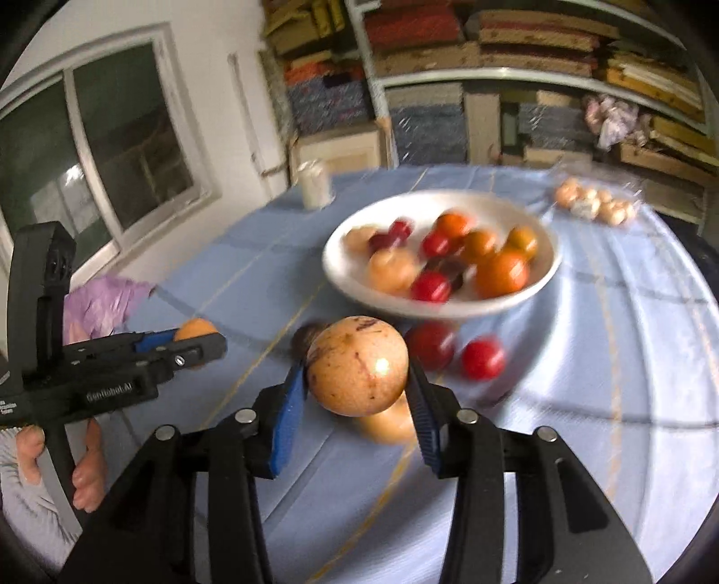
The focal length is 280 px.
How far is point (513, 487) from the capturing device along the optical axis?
11.4 centimetres

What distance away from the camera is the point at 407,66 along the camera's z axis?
977mm

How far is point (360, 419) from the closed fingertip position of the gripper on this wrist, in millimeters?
46

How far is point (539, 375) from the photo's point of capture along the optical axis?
0.161m

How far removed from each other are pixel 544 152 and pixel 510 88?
361 mm

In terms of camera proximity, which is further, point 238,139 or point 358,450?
point 238,139

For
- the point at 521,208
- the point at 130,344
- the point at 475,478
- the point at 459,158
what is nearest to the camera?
the point at 475,478

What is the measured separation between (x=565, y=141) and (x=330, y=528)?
148.9cm

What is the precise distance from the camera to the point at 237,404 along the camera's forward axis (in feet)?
0.695

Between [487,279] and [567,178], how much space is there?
1.168 feet

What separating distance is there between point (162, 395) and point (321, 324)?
199 mm

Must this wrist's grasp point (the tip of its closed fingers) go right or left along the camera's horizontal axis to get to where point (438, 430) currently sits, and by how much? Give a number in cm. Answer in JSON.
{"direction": "right", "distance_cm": 2.3}

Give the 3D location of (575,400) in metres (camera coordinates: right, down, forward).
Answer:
(0.160, 0.076, 0.141)

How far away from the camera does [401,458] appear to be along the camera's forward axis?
15.3 centimetres

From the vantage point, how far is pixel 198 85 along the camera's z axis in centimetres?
97.4

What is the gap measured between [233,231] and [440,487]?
575 mm

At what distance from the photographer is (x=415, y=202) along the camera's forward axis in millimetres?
384

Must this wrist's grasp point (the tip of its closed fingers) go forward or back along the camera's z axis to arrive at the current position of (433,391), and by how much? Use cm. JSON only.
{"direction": "back", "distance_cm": 3.9}

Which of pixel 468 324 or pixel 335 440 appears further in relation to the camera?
pixel 468 324

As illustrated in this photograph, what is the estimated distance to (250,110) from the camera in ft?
4.185

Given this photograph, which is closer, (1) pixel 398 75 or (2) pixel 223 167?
(1) pixel 398 75

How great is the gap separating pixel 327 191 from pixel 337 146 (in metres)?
1.049

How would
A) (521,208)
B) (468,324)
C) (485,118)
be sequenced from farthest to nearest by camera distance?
(485,118) > (521,208) > (468,324)

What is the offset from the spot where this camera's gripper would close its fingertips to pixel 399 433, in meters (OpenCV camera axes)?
(0.025, 0.044, 0.016)

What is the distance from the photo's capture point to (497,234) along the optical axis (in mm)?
313

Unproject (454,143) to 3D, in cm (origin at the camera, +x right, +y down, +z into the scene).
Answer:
(50.3, -77.3, 118.6)

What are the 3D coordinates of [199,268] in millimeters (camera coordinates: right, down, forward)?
(-277, -48, 437)
